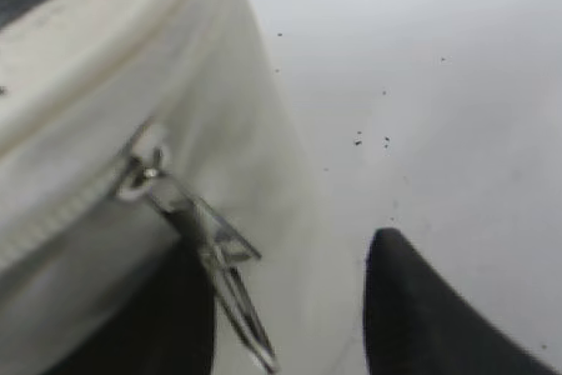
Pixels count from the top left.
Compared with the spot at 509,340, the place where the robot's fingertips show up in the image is higher.
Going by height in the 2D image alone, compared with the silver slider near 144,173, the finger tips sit lower.
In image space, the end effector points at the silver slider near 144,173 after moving up.
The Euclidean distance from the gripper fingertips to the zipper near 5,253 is 6.0 centimeters.
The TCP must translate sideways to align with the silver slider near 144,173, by 2.0 centimeters left.
